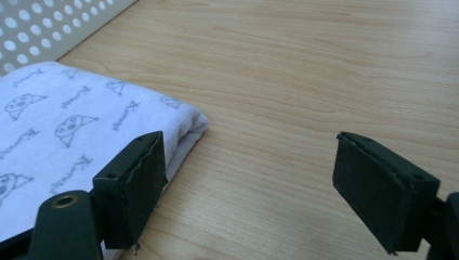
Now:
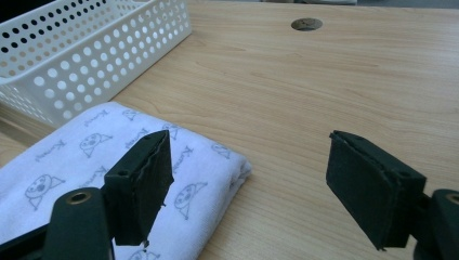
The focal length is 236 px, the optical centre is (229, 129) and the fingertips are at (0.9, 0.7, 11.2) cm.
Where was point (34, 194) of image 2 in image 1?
out of view
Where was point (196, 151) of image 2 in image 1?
[142, 104]
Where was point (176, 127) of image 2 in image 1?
[123, 83]
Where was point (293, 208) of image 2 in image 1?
[254, 162]
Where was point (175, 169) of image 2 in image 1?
[118, 126]
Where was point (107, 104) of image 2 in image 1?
[44, 64]
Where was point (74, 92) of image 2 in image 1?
[1, 50]
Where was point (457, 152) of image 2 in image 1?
[428, 94]
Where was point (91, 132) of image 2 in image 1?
[20, 93]
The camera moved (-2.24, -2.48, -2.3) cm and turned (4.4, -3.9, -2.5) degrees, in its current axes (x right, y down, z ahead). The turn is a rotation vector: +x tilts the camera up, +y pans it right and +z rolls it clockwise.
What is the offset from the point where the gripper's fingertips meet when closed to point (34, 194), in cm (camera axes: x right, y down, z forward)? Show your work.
In image 1: out of view, so can't triangulate
Depth by eye ~ 18.9 cm
Right of the camera ~ -15.8 cm
Down from the camera ~ 5.2 cm
From the fingertips = (right, down, depth) - fingertips = (-15.8, 5.2, 18.9) - (0.9, 0.7, 11.2) = (-16.7, 4.5, 7.7) cm
Between the fingers? no
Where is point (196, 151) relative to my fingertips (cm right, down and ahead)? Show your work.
In image 1: (142, 104)
Lens distortion: small
Corrected for the turn = (142, 104) rotated by (-4.4, 3.9, 2.5) degrees = (161, 119)
Shift in x = 161 - 196 = -35 px
Pixels from centre = 161 - 229 = -68 px
Depth = (focal length * move right - pixels from centre * move ahead) / shift = (236 * (-2.24) - (-68) * (-2.3)) / (-35) = (-528.64 - 156.4) / (-35) = -685.04 / (-35) = 19.6 cm
Right of the camera = (x - centre x) * depth / focal length = (196 - 229) * 19.6 / 236 = -2.7 cm
Down from the camera = (y - centre y) * depth / focal length = (151 - 129) * 19.6 / 236 = 1.8 cm
From the fingertips = (right, down, depth) - fingertips = (-2.7, 1.8, 19.6) - (0.9, 0.7, 11.2) = (-3.6, 1.1, 8.4) cm
Between the fingers? no
